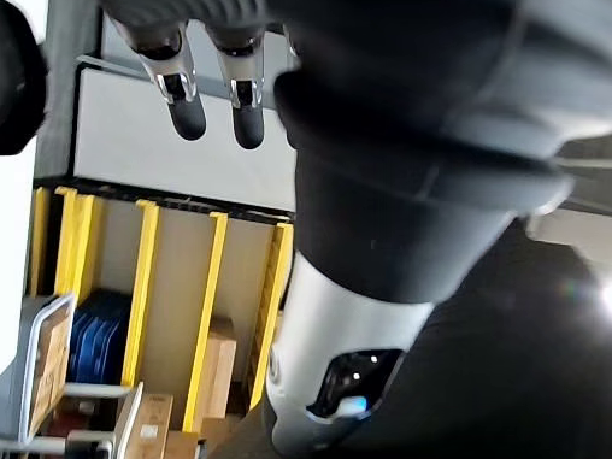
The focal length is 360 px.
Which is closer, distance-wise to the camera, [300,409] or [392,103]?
[392,103]

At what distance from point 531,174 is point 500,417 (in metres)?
0.057

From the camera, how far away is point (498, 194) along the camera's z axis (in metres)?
0.064

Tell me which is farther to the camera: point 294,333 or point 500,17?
point 294,333

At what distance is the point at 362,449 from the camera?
0.094 m

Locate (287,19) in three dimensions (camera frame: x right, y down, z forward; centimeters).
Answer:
(-0.3, -3.6, 6.2)

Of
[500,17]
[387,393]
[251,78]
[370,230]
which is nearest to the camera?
[500,17]

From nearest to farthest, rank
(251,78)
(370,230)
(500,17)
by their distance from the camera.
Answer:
1. (500,17)
2. (370,230)
3. (251,78)

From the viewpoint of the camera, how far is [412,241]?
70mm

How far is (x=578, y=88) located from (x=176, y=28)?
4.15 inches

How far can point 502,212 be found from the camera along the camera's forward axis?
0.220ft

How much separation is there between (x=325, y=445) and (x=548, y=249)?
3.29 inches

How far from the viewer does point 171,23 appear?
0.272 ft

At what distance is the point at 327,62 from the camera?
0.061 metres

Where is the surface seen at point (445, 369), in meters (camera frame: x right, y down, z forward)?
(0.036, 0.036, 0.095)

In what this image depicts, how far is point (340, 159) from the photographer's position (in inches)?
2.54

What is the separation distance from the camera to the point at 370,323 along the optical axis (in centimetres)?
8.2

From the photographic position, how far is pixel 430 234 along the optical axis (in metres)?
0.069

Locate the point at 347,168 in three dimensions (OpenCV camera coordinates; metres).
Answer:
(0.008, -0.011, 0.065)

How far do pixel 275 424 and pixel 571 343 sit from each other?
0.258 feet

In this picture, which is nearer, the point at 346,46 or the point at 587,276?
the point at 346,46

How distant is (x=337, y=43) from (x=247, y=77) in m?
0.116

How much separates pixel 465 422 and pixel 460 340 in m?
0.020
